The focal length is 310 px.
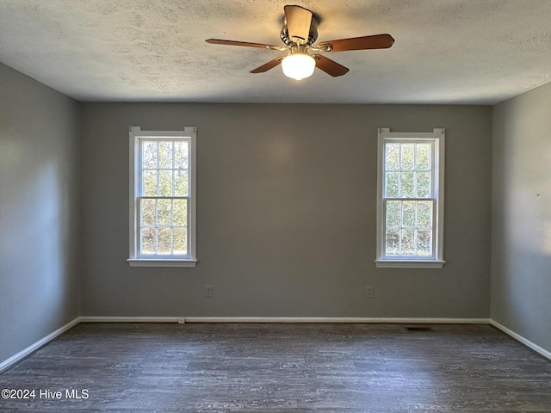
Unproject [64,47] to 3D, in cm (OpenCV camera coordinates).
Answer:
(-155, -117, 225)

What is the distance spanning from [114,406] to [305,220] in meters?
2.40

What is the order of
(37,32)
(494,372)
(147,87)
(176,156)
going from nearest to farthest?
(37,32), (494,372), (147,87), (176,156)

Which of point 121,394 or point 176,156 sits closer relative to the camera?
point 121,394

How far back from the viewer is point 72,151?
3441mm

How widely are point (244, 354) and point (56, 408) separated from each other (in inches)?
56.3

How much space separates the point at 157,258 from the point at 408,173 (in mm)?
3132

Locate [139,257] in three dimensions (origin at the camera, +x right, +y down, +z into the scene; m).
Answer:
(-1.61, 0.60, 3.61)

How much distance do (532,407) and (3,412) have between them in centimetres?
364

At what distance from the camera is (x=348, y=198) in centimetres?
357

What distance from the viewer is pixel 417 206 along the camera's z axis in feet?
11.9

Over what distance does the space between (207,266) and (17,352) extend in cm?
181

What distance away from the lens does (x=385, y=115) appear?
3564mm

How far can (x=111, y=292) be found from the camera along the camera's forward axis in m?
3.59

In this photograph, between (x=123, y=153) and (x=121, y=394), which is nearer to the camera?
(x=121, y=394)

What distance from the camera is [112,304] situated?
3.59 meters

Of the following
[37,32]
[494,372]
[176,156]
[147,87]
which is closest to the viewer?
[37,32]

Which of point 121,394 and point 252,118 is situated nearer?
point 121,394

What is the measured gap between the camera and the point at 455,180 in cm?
357

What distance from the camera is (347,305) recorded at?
11.8 ft

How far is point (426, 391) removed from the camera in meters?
2.31

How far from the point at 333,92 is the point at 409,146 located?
1.20 meters

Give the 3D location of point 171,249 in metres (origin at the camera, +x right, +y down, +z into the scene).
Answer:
(-1.23, 0.51, 3.63)
